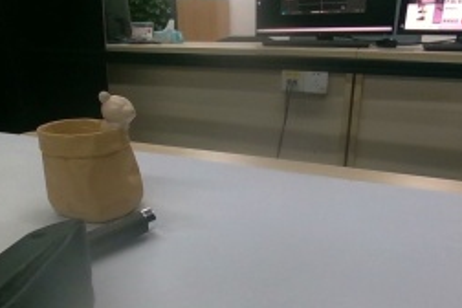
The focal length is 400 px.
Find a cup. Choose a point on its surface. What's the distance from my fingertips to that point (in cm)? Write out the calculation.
Where the fingertips would meet: at (278, 227), depth ≈ 11.2 cm
Cup: at (88, 162), depth ≈ 32.4 cm
Ahead = object depth − fingertip depth = 32.4 − 11.2 = 21.2 cm
Right of the fingertips ≈ -13.7 cm
Down from the fingertips ≈ -4.1 cm
Distance = √(ahead² + right² + down²) = √(21.2² + (-13.7)² + (-4.1)²) = 25.6 cm
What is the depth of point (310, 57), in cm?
140.4
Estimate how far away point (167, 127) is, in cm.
177.4
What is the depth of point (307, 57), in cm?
140.8
